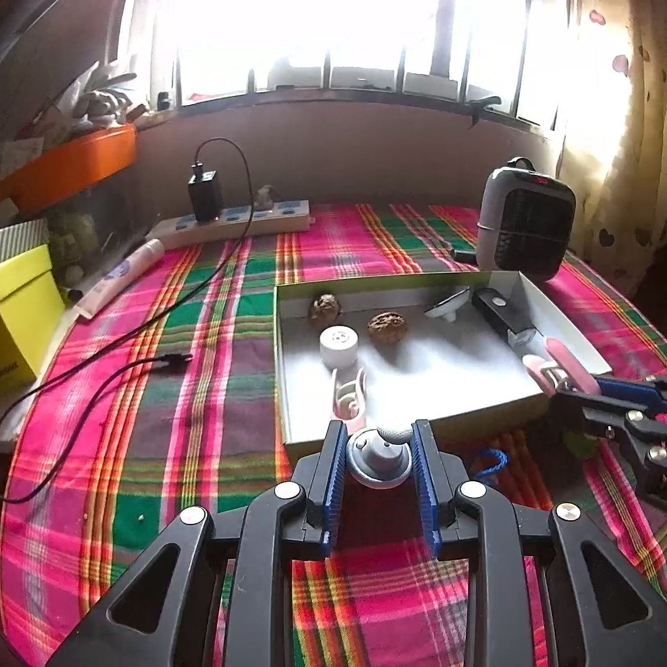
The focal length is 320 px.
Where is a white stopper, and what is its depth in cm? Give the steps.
Position in the image: (339, 341)
Edge pixels: (338, 326), (338, 368)
Apparent size = 368 - 326 = 42 px
Real size ~ 3.1 cm
Distance from the camera = focal length * real size / apparent size = 320 * 3.1 / 42 = 23.6 cm
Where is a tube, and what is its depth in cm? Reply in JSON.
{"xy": [109, 288], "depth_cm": 26.5}
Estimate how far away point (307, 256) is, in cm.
35.1
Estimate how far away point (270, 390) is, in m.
0.209
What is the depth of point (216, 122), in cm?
39.7
